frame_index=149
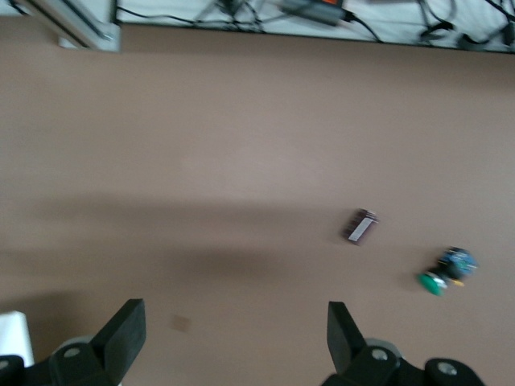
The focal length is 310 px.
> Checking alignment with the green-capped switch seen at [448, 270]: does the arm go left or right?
Right
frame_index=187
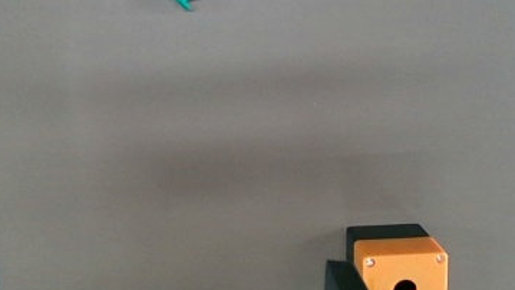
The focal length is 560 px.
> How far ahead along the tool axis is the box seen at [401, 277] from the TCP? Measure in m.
0.318m
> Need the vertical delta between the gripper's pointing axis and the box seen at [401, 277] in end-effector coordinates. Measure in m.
0.167m down
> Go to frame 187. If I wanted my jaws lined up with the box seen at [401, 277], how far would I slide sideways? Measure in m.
0.193m right
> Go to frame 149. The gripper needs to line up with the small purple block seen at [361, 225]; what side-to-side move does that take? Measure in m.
0.166m right
